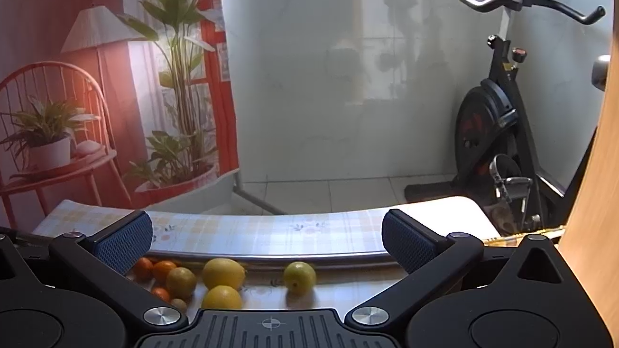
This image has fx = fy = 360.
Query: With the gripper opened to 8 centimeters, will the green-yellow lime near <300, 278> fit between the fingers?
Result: Yes.
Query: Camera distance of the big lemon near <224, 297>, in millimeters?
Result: Maybe 423 millimeters.
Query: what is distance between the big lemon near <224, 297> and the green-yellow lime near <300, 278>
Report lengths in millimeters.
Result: Just about 114 millimeters.
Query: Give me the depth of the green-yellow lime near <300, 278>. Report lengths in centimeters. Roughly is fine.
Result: I'd say 47 centimeters.
